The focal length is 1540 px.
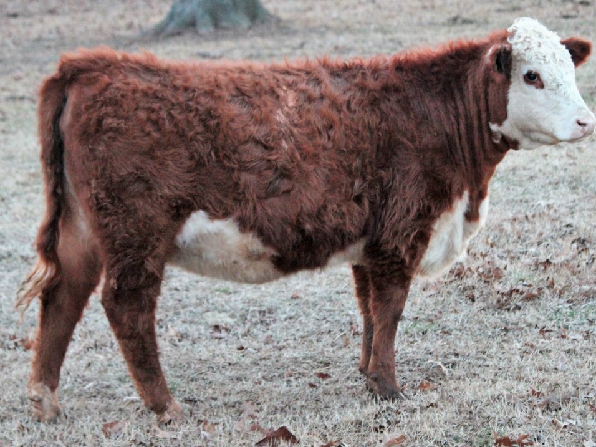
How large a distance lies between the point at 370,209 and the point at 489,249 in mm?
5104

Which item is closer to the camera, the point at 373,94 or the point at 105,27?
the point at 373,94

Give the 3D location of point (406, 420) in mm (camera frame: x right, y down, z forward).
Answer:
(634, 1149, 8975)

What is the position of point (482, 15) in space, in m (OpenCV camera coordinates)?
(4.19, -4.73, 34.93)

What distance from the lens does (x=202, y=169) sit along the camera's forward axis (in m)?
8.86

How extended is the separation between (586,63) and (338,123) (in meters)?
18.4

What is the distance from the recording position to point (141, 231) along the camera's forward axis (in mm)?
8760

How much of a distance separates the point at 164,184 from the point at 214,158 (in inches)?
13.5

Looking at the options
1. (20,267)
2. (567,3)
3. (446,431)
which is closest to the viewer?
(446,431)

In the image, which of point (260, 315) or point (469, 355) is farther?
point (260, 315)

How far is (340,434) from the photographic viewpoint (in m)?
8.84

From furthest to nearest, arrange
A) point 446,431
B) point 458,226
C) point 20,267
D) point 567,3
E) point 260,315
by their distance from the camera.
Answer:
point 567,3 → point 20,267 → point 260,315 → point 458,226 → point 446,431

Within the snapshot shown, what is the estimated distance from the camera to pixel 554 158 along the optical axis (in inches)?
766

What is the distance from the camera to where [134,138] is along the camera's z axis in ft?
28.7

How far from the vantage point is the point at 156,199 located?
28.7 ft

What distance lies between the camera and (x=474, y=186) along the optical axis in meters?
10.2

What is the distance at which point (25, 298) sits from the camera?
948 cm

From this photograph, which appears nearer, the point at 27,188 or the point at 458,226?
the point at 458,226

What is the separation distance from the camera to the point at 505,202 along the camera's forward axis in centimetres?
1701

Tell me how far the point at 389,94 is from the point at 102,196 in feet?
7.15

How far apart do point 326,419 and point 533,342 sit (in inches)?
88.5

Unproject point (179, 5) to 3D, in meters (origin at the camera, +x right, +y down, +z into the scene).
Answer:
(-2.94, -5.41, 38.26)

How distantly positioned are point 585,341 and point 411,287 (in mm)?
2943
